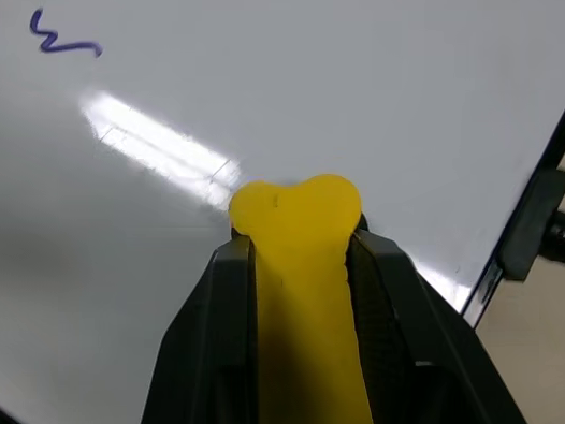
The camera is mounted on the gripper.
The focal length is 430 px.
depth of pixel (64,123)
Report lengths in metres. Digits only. 0.130
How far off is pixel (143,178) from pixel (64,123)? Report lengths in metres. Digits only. 0.033
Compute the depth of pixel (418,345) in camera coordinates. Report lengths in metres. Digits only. 0.065
